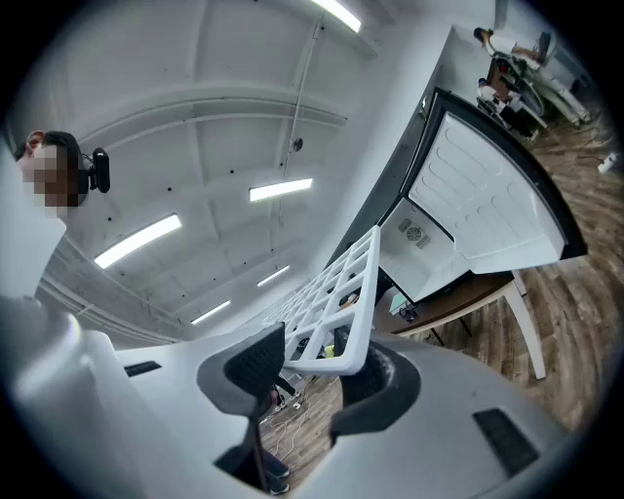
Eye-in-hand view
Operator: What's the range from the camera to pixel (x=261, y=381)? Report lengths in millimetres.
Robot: Looks like 68 mm.
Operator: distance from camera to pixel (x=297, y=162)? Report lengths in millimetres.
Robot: Somewhere near 2754 mm.
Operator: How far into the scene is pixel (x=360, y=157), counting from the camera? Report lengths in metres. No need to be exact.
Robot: I'd say 2.61 m.
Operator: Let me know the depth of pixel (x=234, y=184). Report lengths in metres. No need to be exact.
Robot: It's about 2.33 m away.
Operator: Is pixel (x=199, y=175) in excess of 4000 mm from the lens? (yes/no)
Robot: no
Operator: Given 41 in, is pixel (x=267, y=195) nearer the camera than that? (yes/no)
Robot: no
